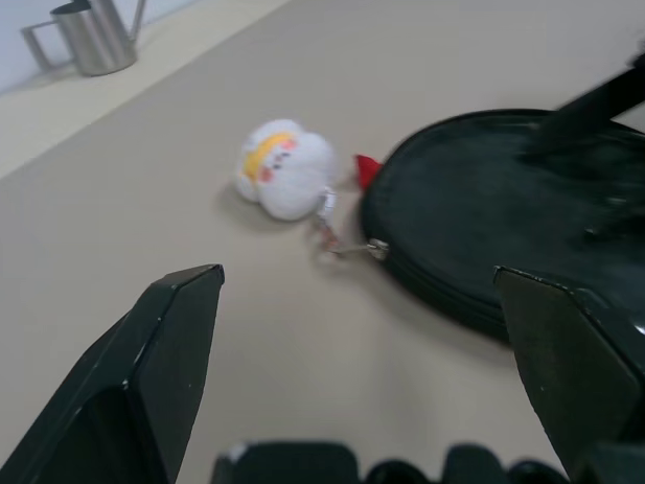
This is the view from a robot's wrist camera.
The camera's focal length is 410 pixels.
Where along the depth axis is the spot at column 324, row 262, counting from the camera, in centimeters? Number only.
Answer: 22.1
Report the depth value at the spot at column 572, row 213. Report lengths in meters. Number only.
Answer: 0.207
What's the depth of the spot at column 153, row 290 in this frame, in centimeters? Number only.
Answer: 7.6
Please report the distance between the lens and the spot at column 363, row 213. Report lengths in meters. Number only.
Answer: 0.235
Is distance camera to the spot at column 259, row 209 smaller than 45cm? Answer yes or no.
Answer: yes
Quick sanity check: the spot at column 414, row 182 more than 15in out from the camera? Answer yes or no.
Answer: no
